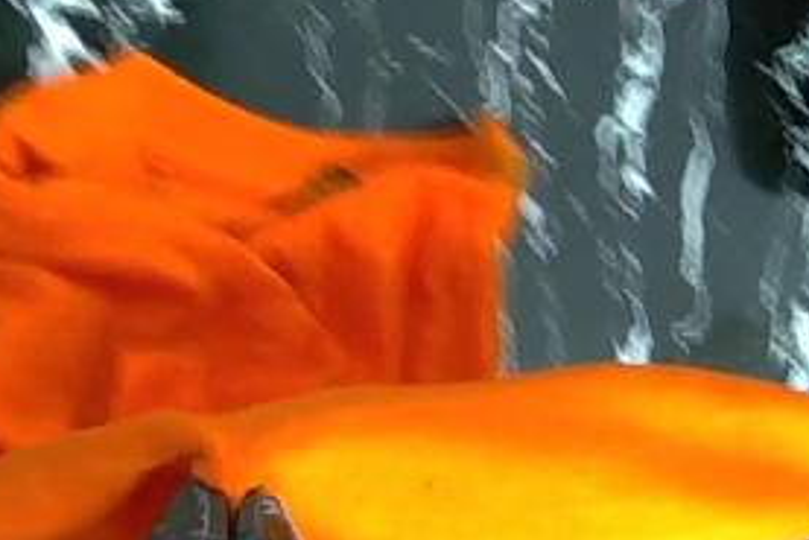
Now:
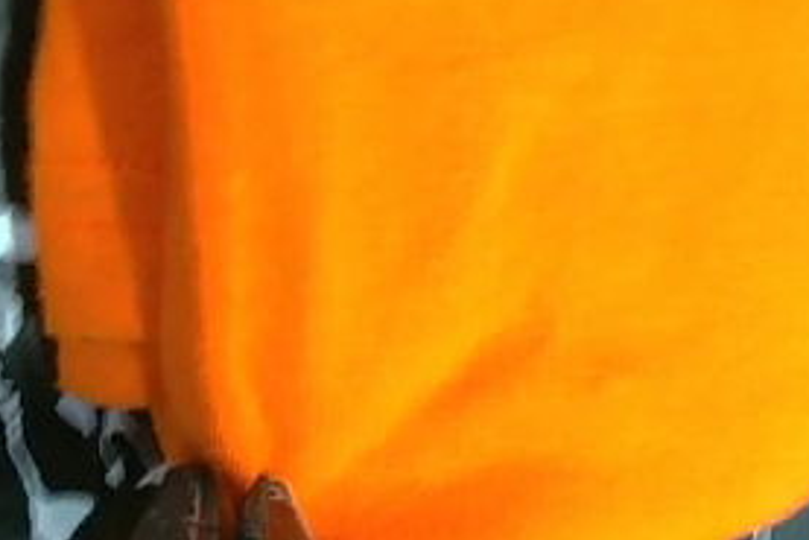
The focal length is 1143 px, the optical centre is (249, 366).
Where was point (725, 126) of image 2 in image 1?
out of view
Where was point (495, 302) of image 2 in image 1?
out of view
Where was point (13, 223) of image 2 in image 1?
out of view
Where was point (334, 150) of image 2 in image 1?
out of view
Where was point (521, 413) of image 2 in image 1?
out of view
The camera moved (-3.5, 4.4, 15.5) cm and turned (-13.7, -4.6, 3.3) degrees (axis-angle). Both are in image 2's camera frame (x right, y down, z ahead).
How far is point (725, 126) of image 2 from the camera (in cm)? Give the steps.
In image 1: out of view, so can't triangulate
Depth ~ 18.0 cm
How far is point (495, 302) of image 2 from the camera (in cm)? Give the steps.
In image 1: out of view, so can't triangulate
Depth ~ 16.5 cm
